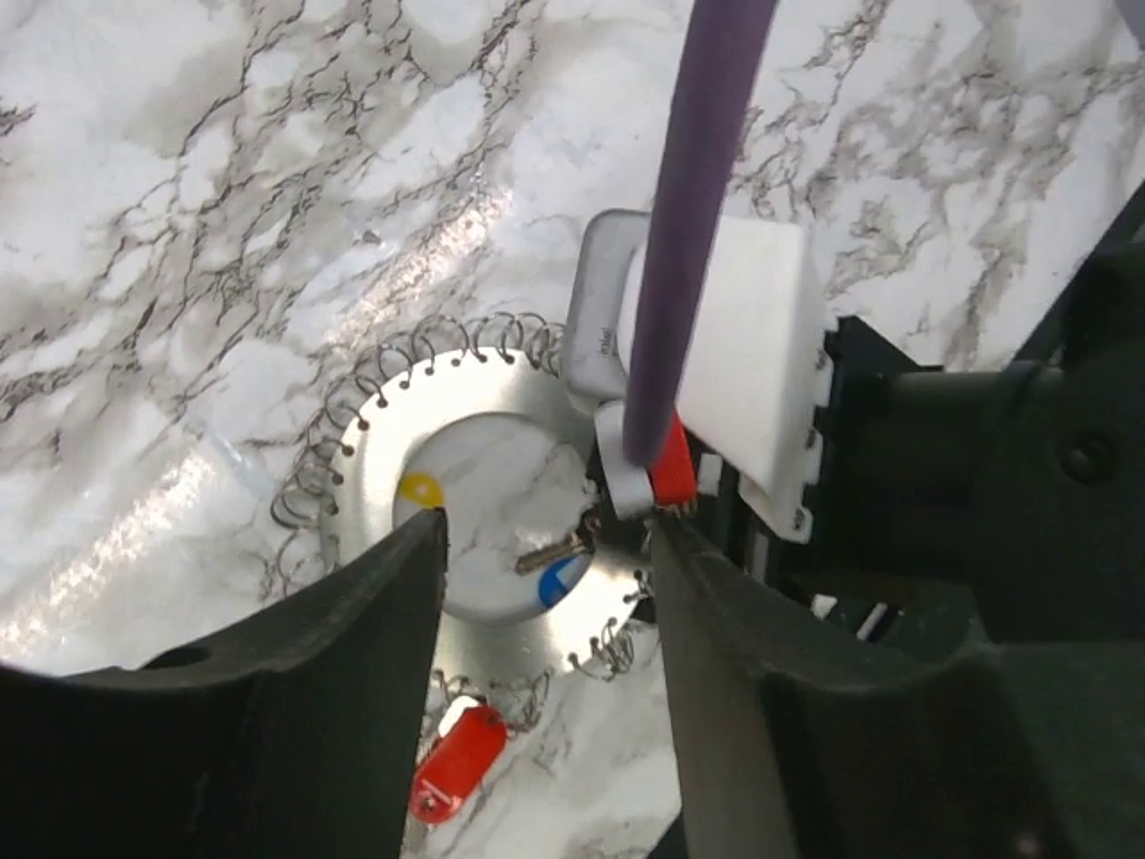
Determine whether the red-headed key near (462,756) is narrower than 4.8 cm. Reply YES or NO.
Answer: YES
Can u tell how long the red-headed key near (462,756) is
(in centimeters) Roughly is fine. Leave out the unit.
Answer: 5
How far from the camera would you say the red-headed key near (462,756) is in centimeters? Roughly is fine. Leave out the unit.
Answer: 27
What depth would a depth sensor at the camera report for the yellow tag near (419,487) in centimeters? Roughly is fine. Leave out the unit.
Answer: 28
